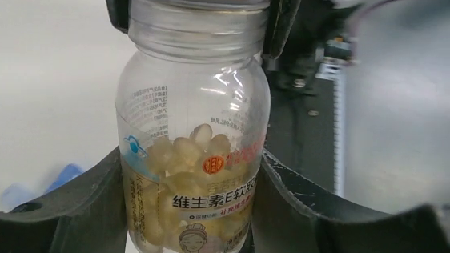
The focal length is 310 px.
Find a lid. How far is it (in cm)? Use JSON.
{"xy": [187, 19], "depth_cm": 7.9}
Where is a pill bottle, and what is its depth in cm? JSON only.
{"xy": [192, 102], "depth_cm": 8.9}
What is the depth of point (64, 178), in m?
0.41
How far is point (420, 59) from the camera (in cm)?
58.3
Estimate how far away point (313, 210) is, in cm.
7.0
